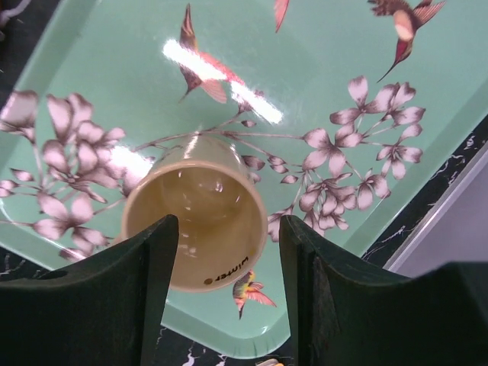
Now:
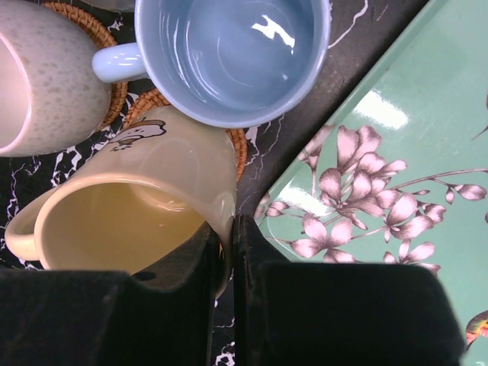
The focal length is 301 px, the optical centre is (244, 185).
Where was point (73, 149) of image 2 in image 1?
out of view
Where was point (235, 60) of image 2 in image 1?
out of view
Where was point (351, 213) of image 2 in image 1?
[85, 187]
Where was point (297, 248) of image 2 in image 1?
[41, 230]
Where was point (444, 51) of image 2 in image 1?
[126, 17]
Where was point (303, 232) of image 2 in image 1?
[41, 212]
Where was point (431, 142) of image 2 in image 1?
[142, 108]
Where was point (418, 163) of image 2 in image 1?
[136, 129]
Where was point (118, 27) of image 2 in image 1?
out of view
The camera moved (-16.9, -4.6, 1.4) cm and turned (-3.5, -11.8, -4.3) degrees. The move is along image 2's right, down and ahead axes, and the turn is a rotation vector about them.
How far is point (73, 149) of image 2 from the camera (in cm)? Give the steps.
Match in image 1: out of view, so can't triangulate
Depth ~ 27.0 cm
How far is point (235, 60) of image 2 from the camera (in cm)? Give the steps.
Match in image 1: out of view, so can't triangulate
Depth ~ 22.0 cm
